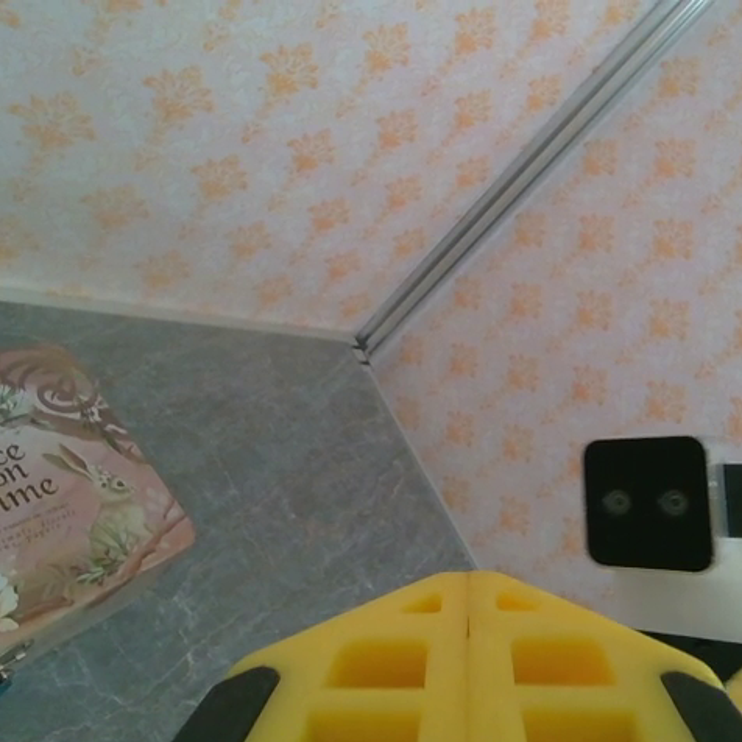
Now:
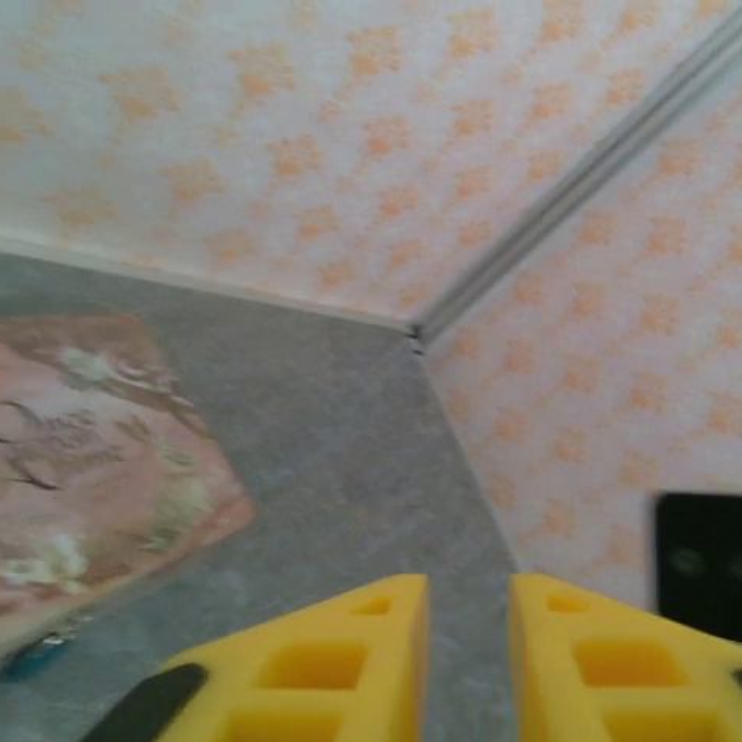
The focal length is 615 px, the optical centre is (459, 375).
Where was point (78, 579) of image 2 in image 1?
[12, 615]
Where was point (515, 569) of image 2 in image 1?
[470, 569]
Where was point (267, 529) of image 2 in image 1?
[215, 550]
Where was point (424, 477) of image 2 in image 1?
[376, 486]
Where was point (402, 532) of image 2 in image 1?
[356, 542]
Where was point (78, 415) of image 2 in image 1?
[4, 451]
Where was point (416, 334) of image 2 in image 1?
[361, 345]
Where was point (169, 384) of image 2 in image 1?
[99, 412]
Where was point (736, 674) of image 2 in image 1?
on the gripper
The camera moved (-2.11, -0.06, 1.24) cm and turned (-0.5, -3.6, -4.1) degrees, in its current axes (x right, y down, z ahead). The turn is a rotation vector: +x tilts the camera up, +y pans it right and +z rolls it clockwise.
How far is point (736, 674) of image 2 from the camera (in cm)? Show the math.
Match in image 1: it moves with the camera, so can't triangulate
Estimated depth ≈ 6.2 cm
